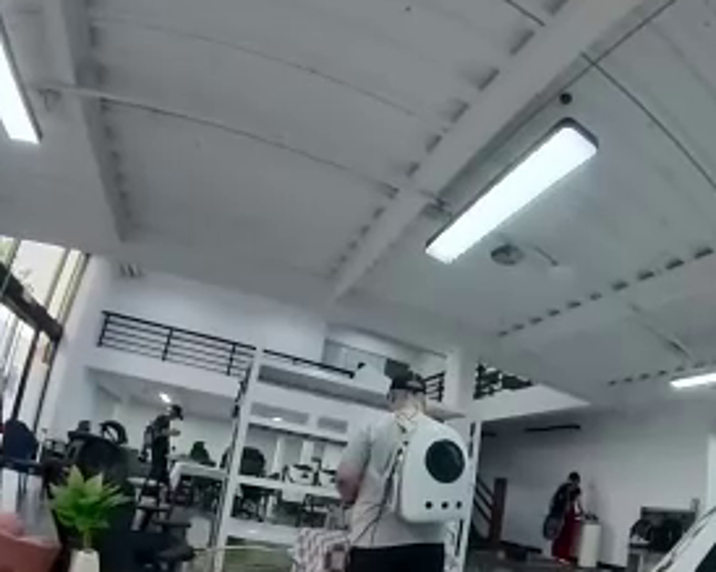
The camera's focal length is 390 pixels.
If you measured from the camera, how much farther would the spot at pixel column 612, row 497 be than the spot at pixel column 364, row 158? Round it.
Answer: 2.1 meters
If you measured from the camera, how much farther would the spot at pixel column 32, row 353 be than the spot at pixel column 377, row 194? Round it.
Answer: 2.6 meters
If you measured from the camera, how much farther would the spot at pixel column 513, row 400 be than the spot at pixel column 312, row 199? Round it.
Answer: 2.7 meters
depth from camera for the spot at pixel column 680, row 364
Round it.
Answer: 3.8 meters
